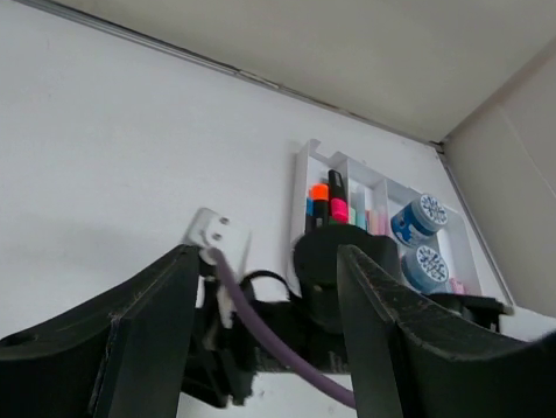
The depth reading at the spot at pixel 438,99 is 0.965 meters.
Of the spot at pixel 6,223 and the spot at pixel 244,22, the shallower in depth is the spot at pixel 6,223.
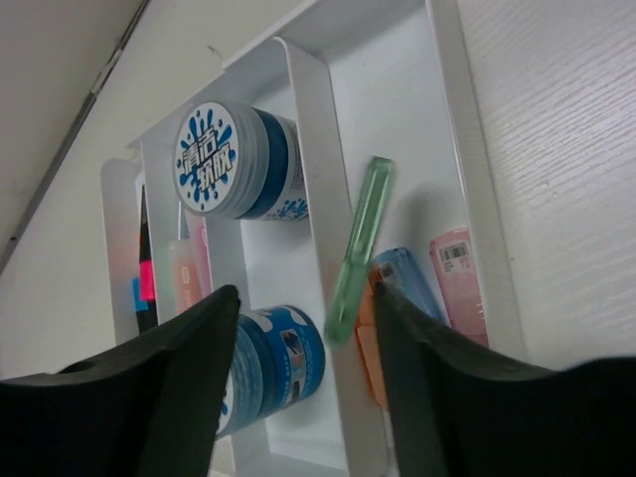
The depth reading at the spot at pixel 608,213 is 0.157 meters.
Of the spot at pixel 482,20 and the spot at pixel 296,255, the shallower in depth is the spot at pixel 482,20.
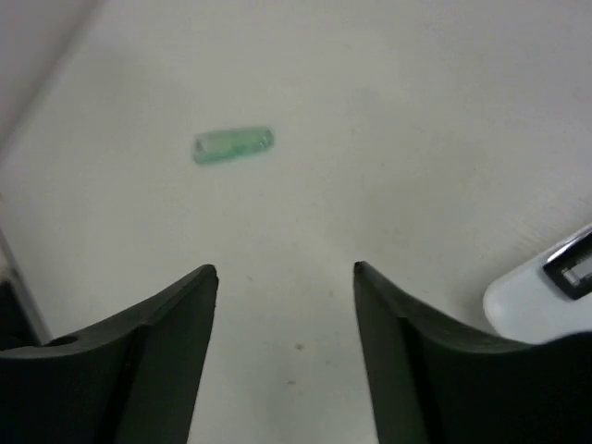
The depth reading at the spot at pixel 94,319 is 0.372 meters.
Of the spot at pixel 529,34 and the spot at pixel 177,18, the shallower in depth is the spot at pixel 529,34.
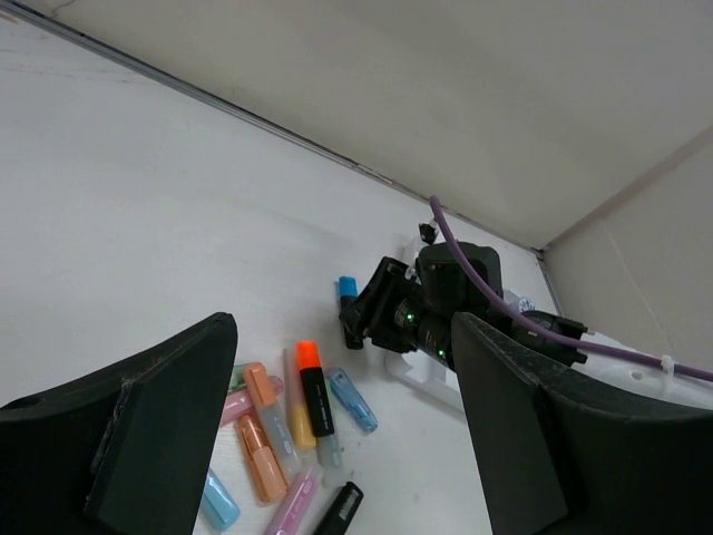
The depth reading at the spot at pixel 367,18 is 0.619 meters.
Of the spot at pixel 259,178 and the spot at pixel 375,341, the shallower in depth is the spot at pixel 375,341.
